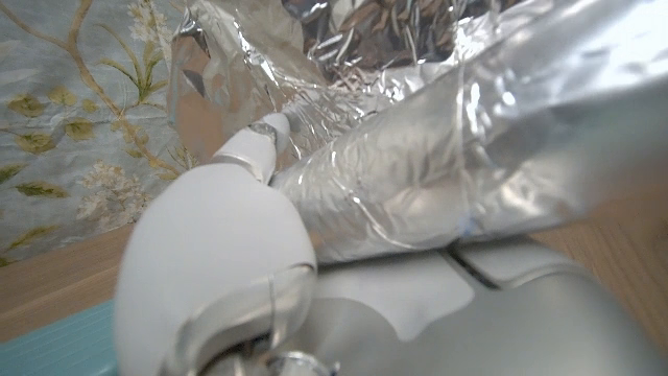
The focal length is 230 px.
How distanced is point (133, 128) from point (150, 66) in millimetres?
113

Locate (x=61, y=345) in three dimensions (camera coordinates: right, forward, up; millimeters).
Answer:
(-143, 124, -74)

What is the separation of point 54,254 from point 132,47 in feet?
1.072

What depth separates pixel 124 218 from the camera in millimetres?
423

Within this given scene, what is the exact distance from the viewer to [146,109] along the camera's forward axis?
1.400 feet

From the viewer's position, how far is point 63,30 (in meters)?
0.330

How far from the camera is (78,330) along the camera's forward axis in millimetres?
131

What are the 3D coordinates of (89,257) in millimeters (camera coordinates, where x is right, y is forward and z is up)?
(-336, 325, -82)

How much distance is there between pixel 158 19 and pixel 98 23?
3.92 inches

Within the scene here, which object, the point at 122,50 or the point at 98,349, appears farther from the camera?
the point at 122,50

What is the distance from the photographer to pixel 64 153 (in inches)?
13.62

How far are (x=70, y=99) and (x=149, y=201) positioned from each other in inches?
7.13

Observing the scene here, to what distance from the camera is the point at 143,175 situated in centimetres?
43.6

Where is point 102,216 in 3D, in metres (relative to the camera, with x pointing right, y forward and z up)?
(-0.387, 0.396, -0.036)

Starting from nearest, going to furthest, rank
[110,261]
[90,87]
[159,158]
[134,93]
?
[110,261]
[90,87]
[134,93]
[159,158]

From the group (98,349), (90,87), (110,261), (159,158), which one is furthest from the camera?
(159,158)

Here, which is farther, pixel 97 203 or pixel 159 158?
pixel 159 158

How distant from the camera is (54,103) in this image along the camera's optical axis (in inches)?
13.04

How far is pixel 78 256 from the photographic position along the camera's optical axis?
1.083ft

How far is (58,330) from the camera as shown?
133 millimetres

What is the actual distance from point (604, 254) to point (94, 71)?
68.3 centimetres

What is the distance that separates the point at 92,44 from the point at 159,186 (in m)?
0.225

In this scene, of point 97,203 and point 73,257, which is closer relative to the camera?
point 73,257
